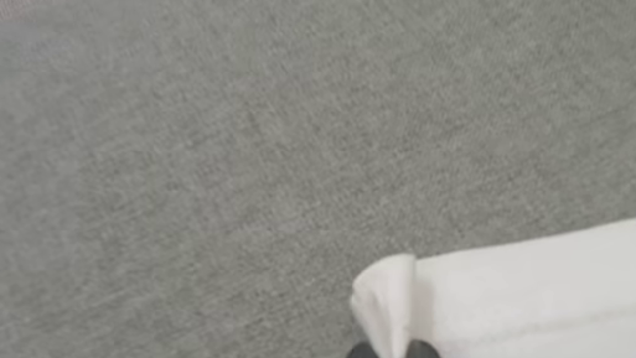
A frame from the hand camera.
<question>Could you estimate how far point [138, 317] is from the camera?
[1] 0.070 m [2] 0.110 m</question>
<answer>2</answer>
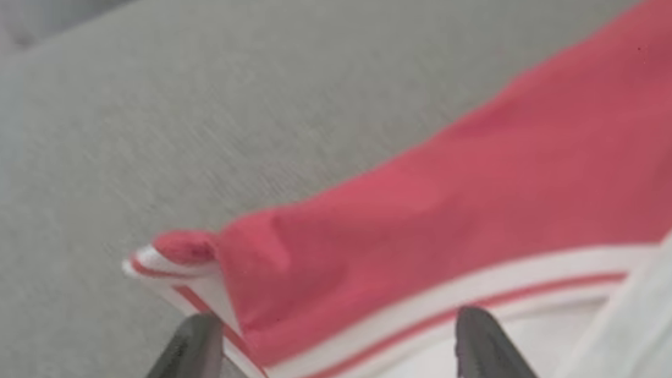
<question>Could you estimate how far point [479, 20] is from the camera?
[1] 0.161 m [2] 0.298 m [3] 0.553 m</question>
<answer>2</answer>
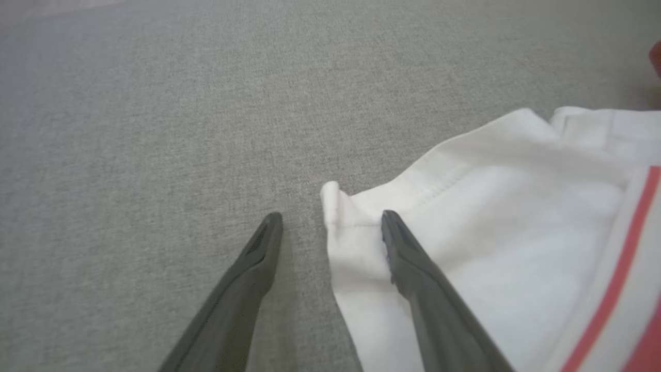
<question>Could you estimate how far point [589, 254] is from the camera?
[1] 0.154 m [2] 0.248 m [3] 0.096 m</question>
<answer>3</answer>
